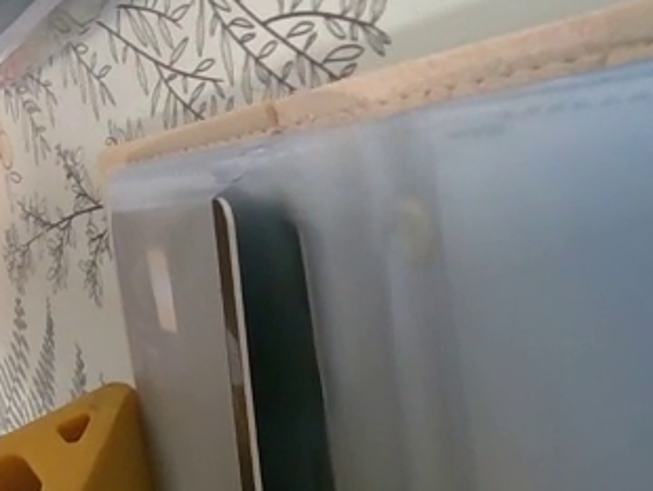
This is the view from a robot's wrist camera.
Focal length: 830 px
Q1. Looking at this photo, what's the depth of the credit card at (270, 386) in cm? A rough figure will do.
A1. 10 cm

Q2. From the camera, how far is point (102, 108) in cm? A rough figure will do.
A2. 15 cm

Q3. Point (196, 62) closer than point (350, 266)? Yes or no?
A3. no

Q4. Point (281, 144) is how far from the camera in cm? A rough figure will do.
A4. 10 cm

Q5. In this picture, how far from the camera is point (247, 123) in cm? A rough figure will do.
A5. 12 cm

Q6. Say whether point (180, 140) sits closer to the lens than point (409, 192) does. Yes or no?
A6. no

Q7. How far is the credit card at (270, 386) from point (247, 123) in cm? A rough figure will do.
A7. 4 cm

